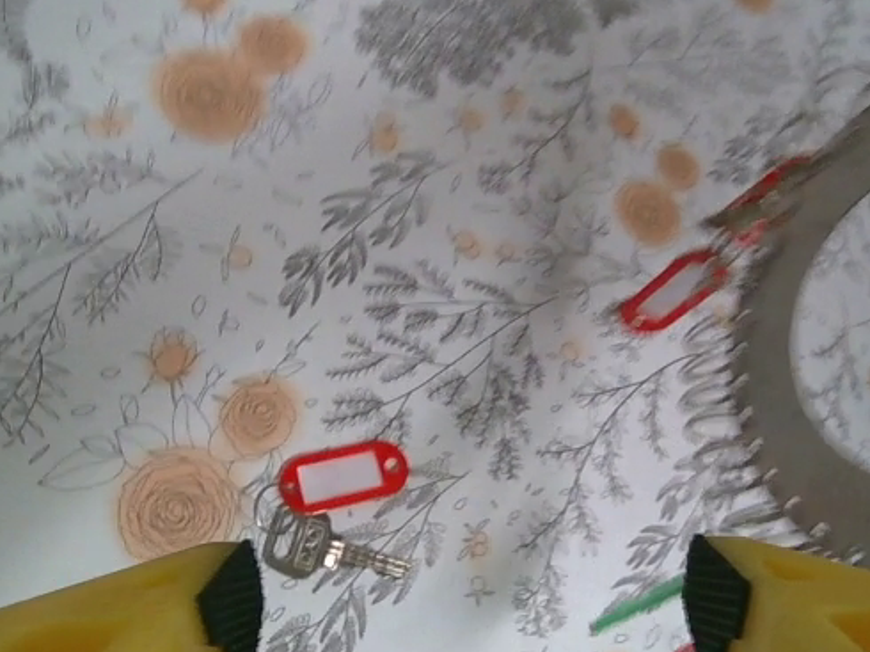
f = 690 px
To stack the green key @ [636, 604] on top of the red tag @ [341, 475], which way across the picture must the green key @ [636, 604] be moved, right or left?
left
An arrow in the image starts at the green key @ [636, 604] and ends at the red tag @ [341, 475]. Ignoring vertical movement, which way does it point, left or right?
left
